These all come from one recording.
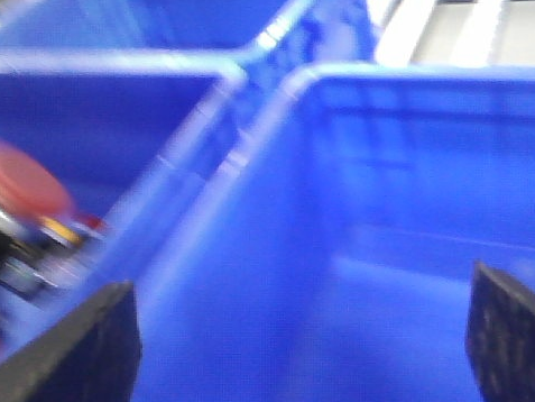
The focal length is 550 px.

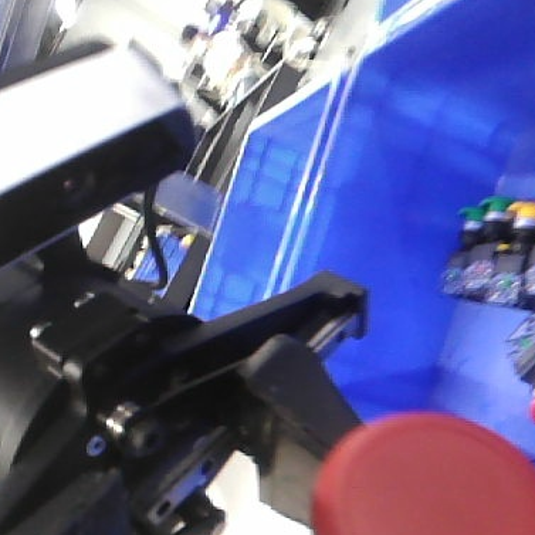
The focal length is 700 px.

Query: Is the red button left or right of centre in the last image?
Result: right
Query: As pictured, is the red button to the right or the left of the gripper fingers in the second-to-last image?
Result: left
